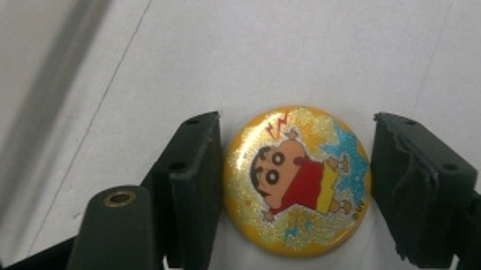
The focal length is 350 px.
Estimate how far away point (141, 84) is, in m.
0.109
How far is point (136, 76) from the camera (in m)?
0.109
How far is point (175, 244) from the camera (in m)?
0.078
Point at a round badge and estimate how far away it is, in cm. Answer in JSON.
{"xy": [295, 168], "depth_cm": 10.0}
